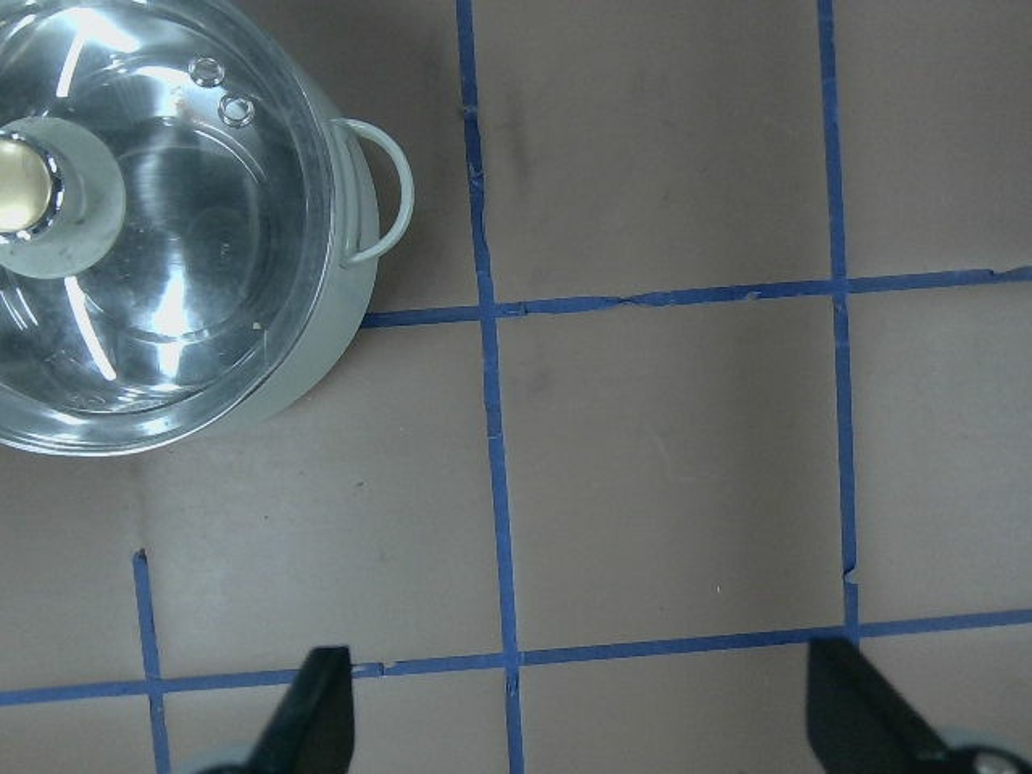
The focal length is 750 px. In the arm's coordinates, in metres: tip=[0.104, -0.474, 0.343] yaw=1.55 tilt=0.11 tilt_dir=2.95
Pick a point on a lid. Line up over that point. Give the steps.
Lid: at (166, 178)
Where the gripper would land: (530, 474)
Error right in the image ≈ -0.195 m
Error up in the image ≈ 0.176 m
Image right, in the arm's axes = (cos(yaw), sin(yaw)) = (cos(1.55), sin(1.55)) = (0.021, 1.000)
Image up, in the arm's axes = (-sin(yaw), cos(yaw)) = (-1.000, 0.021)
Move = error right × image right + error up × image up = -0.195 × (0.021, 1.000) + 0.176 × (-1.000, 0.021) = (-0.180, -0.191) m
New position = tip + move = (0.104, -0.474) + (-0.180, -0.191) = (-0.076, -0.665) m
Distance to move = √((-0.180)² + (-0.191)²) = 0.262 m
Lined up before moving (within 0.02 m)? 0.262 ≥ 0.02, so no
